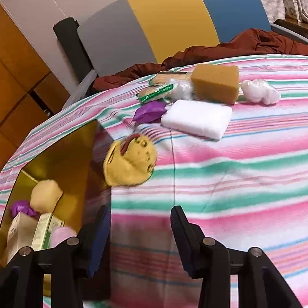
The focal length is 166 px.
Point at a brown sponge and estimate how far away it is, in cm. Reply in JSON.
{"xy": [215, 83], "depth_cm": 20.8}
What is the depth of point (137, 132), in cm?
27.5
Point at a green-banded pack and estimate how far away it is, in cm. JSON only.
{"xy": [157, 91], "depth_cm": 25.4}
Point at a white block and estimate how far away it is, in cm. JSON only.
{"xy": [198, 118], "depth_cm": 20.8}
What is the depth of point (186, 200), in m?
0.174
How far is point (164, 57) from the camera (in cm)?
76.9
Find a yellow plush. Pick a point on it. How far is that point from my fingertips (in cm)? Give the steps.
Where the fingertips would meet: pixel (141, 210), depth ≈ 12.9 cm
Yellow plush: pixel (130, 162), depth ≈ 19.7 cm
Forward = object depth - fingertip depth = 19.7 - 12.9 = 6.8 cm
Right of the fingertips ≈ -1.2 cm
Down from the fingertips ≈ -3.8 cm
Straight-line distance = √(forward² + right² + down²) = √(6.8² + (-1.2)² + (-3.8)²) = 7.9 cm
